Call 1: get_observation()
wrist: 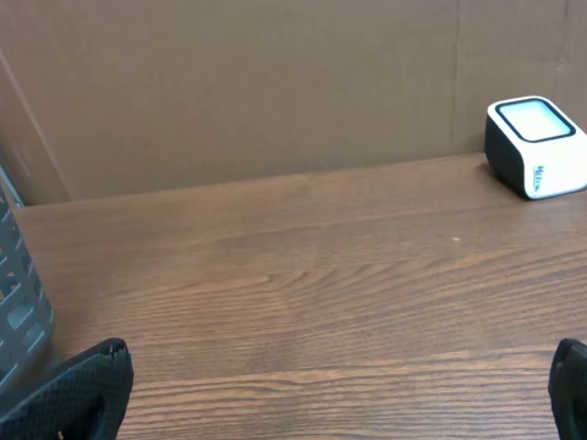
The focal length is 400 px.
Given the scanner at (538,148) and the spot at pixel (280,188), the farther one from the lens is the spot at pixel (280,188).
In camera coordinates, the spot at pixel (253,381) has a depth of three hundred three millimetres.
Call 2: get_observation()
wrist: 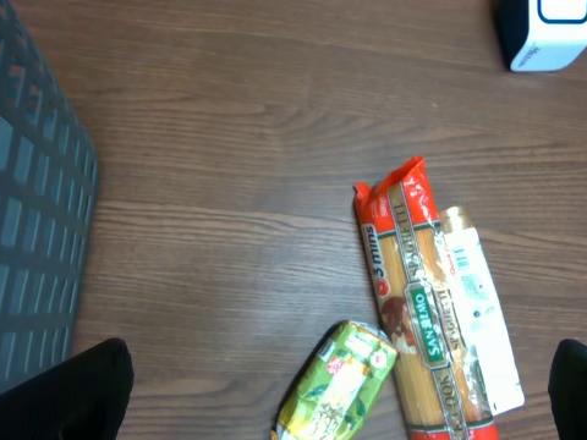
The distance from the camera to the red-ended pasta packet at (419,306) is three hundred fifty-nine millimetres.
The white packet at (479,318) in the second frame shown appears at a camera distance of three hundred seventy-two millimetres.
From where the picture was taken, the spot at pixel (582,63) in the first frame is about five hundred eighteen millimetres away.
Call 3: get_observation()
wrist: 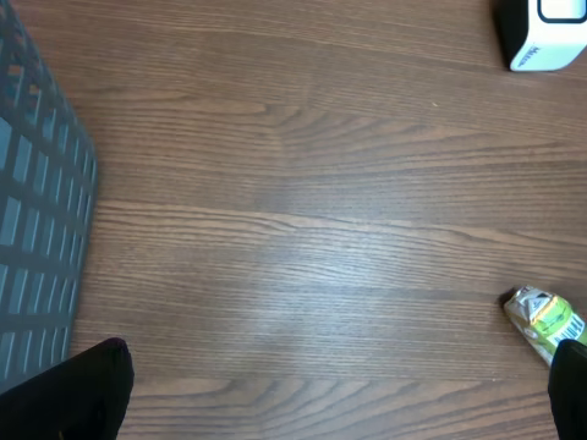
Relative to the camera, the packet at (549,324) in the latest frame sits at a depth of three hundred forty-nine millimetres.
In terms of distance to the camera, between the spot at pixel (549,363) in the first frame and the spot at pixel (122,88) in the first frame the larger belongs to the spot at pixel (122,88) in the first frame.
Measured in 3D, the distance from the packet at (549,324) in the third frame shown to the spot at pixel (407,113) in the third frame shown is two hundred sixty-eight millimetres.
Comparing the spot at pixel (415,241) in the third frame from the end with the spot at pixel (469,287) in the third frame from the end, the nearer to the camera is the spot at pixel (469,287) in the third frame from the end.
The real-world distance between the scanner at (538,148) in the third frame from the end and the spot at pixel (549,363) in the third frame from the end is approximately four hundred twenty-eight millimetres.
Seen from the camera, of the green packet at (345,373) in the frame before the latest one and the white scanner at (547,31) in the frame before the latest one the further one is the white scanner.
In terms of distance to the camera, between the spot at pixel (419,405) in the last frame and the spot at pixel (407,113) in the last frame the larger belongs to the spot at pixel (407,113) in the last frame.
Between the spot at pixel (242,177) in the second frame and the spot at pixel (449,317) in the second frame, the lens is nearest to the spot at pixel (449,317) in the second frame.
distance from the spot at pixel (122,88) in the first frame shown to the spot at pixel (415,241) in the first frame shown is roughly five hundred two millimetres
